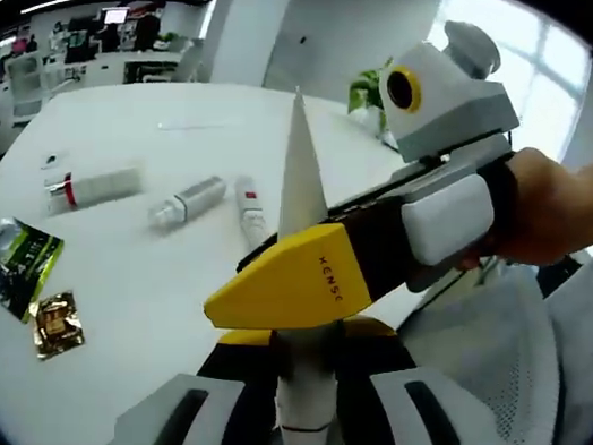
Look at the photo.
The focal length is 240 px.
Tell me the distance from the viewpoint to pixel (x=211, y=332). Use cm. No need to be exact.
19 cm.
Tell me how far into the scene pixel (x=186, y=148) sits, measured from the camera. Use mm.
421 mm.
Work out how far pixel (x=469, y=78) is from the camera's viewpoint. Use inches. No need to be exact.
3 in.
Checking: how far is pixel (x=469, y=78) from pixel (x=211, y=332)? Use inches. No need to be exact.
10 in.
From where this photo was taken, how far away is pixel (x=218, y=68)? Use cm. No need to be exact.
227 cm.
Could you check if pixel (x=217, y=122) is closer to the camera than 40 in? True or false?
True.
